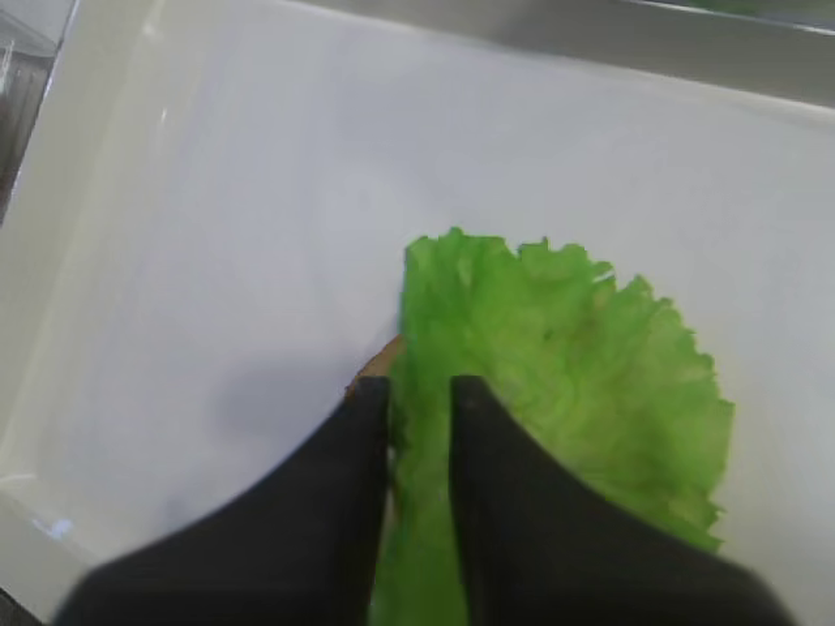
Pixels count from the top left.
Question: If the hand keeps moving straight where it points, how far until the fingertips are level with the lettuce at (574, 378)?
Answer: 1.5in

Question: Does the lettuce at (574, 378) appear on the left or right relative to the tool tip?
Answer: Right

